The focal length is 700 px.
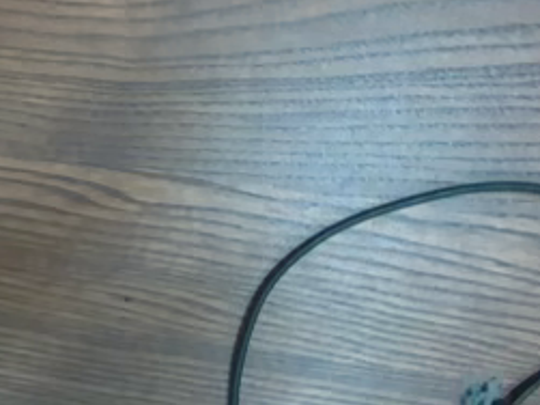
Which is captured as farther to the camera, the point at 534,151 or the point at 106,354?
the point at 534,151

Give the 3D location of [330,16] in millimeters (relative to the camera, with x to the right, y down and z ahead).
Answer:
(26, -84, 325)

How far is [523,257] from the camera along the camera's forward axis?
0.33 metres

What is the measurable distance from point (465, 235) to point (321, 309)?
0.231ft

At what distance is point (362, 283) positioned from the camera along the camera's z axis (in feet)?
1.07

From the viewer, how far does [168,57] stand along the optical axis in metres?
0.32

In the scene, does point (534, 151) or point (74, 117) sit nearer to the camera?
point (74, 117)

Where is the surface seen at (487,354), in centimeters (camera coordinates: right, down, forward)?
(9.1, 6.6, 33.1)

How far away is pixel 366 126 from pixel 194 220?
0.09 metres

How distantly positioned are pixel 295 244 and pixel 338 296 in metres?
0.03

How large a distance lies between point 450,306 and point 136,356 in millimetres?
140

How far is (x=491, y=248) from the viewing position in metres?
0.33

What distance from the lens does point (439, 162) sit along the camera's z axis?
33.0 cm

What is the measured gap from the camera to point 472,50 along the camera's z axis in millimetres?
332

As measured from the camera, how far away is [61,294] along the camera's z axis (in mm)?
310

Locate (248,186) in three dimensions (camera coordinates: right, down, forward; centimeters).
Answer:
(-1.1, -0.7, 32.0)

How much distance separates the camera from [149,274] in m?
0.32

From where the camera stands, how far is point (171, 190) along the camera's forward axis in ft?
1.04

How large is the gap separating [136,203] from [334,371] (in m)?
0.12
